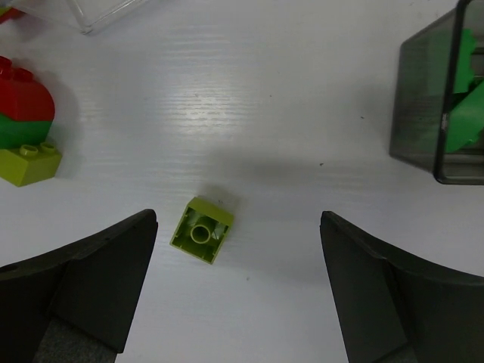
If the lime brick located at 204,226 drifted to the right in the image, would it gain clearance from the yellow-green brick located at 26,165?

Yes

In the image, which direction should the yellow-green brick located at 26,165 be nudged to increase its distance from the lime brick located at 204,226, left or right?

Left

